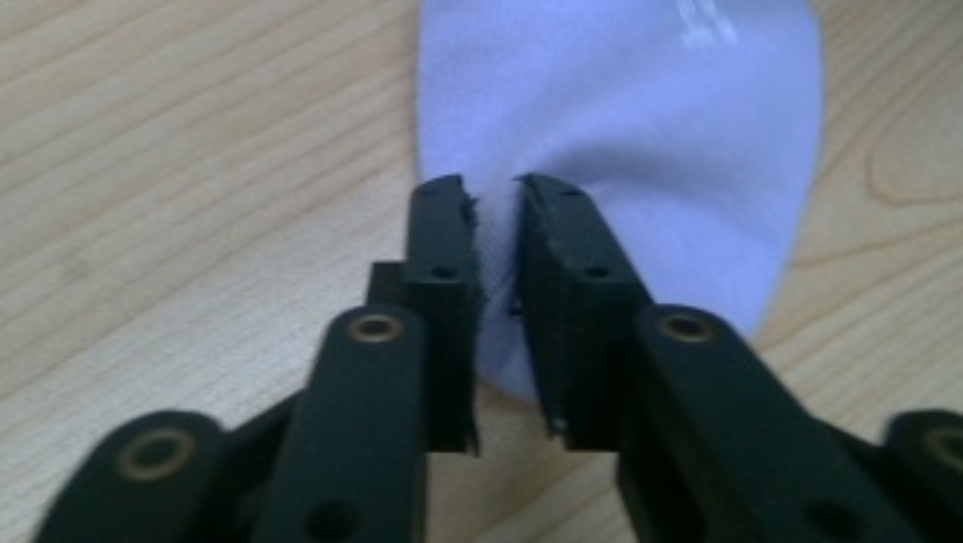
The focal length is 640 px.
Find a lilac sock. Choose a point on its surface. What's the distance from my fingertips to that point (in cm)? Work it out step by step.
Where the fingertips would meet: pixel (483, 235), depth: about 11.4 cm
Lilac sock: pixel (620, 39), depth: about 11.9 cm
Ahead = object depth - fingertip depth = 11.9 - 11.4 = 0.5 cm
Right of the fingertips: about 2.6 cm
Down from the fingertips: about -3.6 cm
Straight-line distance = sqrt(ahead^2 + right^2 + down^2) = sqrt(0.5^2 + 2.6^2 + (-3.6)^2) = 4.5 cm
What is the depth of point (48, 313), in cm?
12.0
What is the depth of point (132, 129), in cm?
13.4
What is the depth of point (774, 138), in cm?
10.9
